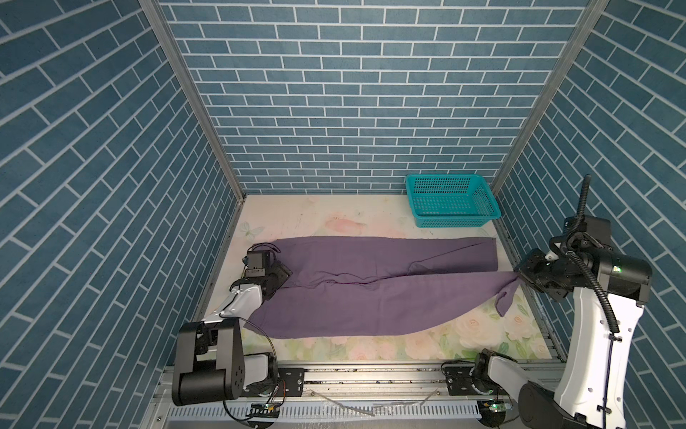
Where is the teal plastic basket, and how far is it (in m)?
(462, 201), 1.218 m
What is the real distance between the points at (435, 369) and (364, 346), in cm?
21.8
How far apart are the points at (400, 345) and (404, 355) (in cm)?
2.9
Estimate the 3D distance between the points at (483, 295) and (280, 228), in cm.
79.9
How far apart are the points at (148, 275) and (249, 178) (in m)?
0.600
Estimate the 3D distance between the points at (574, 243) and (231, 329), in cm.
59.8
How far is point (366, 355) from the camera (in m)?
0.800
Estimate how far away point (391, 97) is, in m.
0.916
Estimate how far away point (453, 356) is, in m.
0.802
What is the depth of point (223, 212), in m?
1.130
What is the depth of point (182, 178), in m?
0.852
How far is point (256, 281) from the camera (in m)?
0.655
